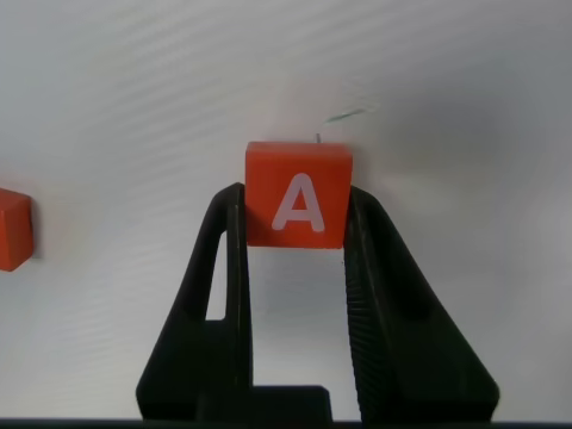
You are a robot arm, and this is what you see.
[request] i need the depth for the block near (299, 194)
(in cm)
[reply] The depth is 11.0 cm.
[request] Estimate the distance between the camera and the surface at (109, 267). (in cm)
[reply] 16.0 cm.
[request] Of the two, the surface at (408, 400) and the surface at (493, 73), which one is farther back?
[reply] The surface at (493, 73), it's more distant.
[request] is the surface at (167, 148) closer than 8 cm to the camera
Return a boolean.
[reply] false
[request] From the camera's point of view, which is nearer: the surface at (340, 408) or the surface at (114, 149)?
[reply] That's the surface at (114, 149).
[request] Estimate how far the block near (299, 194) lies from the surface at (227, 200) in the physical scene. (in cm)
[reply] Around 2.1 cm.
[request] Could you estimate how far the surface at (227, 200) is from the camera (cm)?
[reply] The surface at (227, 200) sits about 11.2 cm away.
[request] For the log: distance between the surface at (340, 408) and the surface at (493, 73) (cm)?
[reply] Best guess: 15.4 cm.
